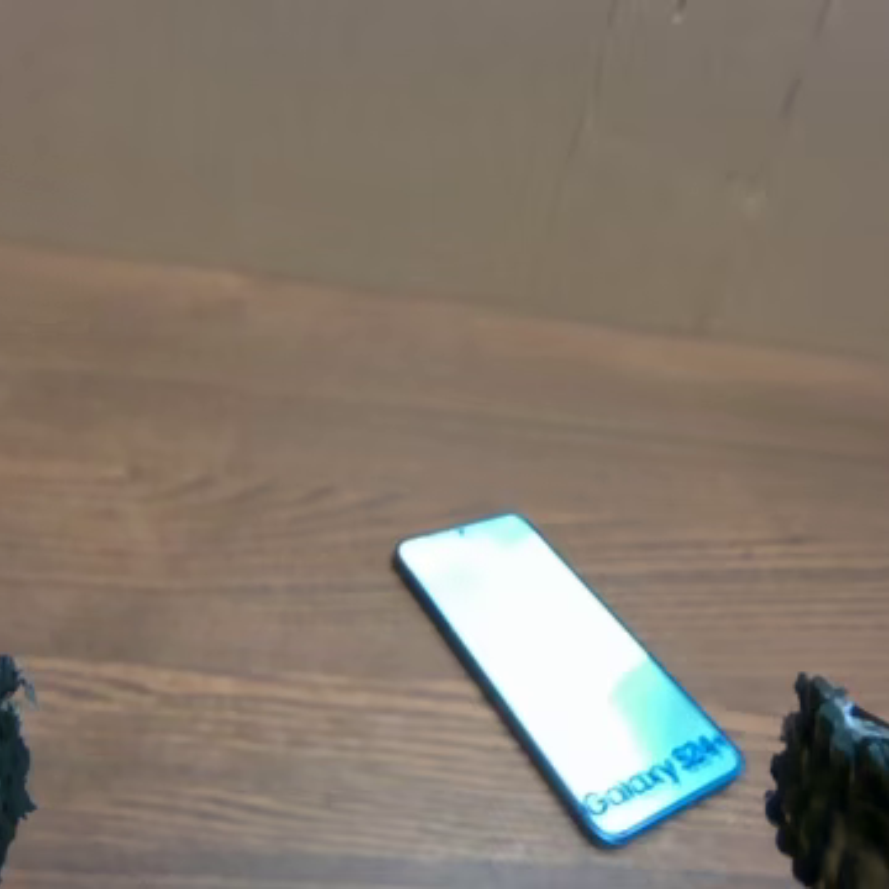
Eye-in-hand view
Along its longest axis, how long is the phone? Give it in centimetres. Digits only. 15.4
